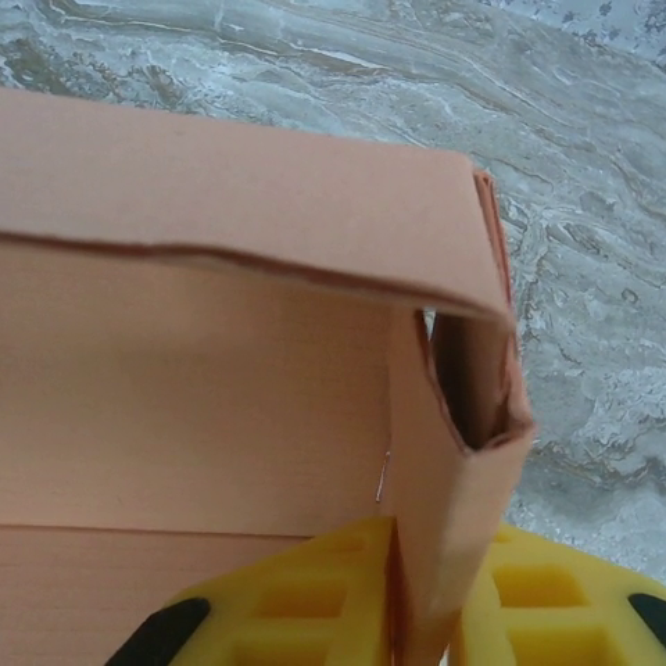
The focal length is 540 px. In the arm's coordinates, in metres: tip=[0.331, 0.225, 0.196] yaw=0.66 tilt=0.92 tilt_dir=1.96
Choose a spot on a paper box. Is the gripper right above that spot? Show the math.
Paper box: pixel (203, 357)
Spot straight below the gripper: (291, 566)
Offset right in the picture ≈ -0.040 m
Offset up in the picture ≈ 0.038 m
Picture right, in the arm's axes = (cos(yaw), sin(yaw)) = (cos(0.66), sin(0.66)) = (0.790, 0.613)
Picture up, in the arm's axes = (-sin(yaw), cos(yaw)) = (-0.613, 0.790)
Move = offset right * picture right + offset up * picture up = -0.040 * (0.790, 0.613) + 0.038 * (-0.613, 0.790) = (-0.055, 0.006) m
Goal = tip + move = (0.331, 0.225) + (-0.055, 0.006) = (0.276, 0.231) m
Distance to move = sqrt((-0.055)^2 + 0.006^2) = 0.055 m
Lined up (within 0.02 m)? 0.055 >= 0.02, so no
